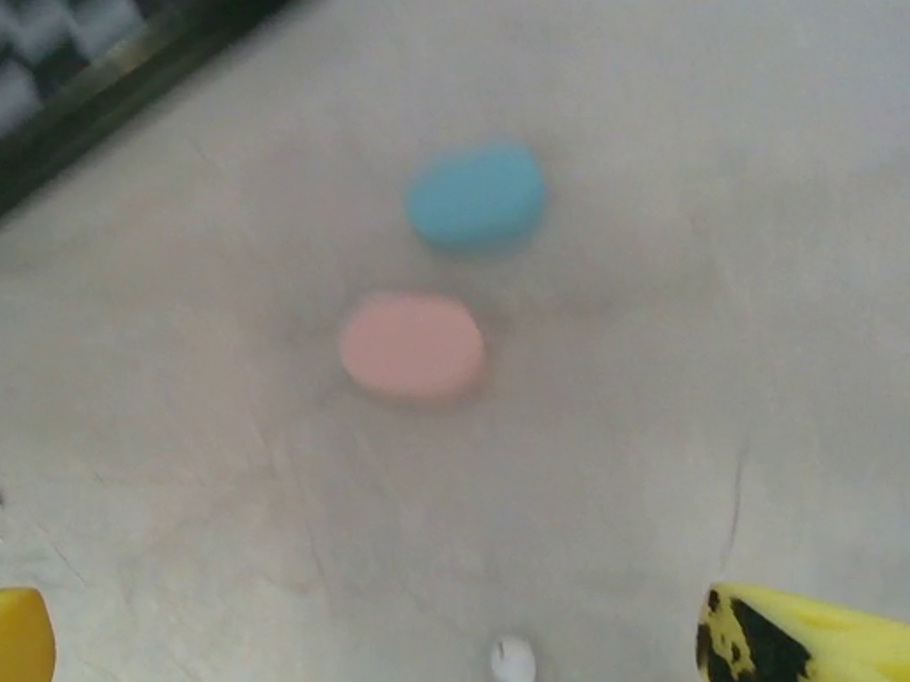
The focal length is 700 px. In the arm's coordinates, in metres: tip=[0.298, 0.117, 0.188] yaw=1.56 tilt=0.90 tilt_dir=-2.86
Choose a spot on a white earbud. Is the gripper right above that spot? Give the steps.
White earbud: pixel (514, 659)
Spot straight below the gripper: (542, 635)
Gap right in the image ≈ -0.010 m
Gap up in the image ≈ -0.008 m
Image right, in the arm's axes = (cos(yaw), sin(yaw)) = (cos(1.56), sin(1.56)) = (0.011, 1.000)
Image up, in the arm's axes = (-sin(yaw), cos(yaw)) = (-1.000, 0.011)
Move = gap right × image right + gap up × image up = -0.010 × (0.011, 1.000) + (-0.008) × (-1.000, 0.011) = (0.008, -0.010) m
Goal = tip + move = (0.298, 0.117) + (0.008, -0.010) = (0.306, 0.107) m
Length of the move = √(0.008² + (-0.010)²) = 0.013 m
Lined up (within 0.02 m)? 0.013 < 0.02, so yes
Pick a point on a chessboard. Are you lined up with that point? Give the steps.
Chessboard: pixel (80, 25)
Spot straight below the gripper: (542, 635)
Gap right in the image ≈ -0.233 m
Gap up in the image ≈ 0.344 m
Image right, in the arm's axes = (cos(yaw), sin(yaw)) = (cos(1.56), sin(1.56)) = (0.011, 1.000)
Image up, in the arm's axes = (-sin(yaw), cos(yaw)) = (-1.000, 0.011)
Move = gap right × image right + gap up × image up = -0.233 × (0.011, 1.000) + 0.344 × (-1.000, 0.011) = (-0.347, -0.229) m
Goal = tip + move = (0.298, 0.117) + (-0.347, -0.229) = (-0.049, -0.112) m
Length of the move = √((-0.347)² + (-0.229)²) = 0.416 m
Lined up (within 0.02 m)? 0.416 ≥ 0.02, so no
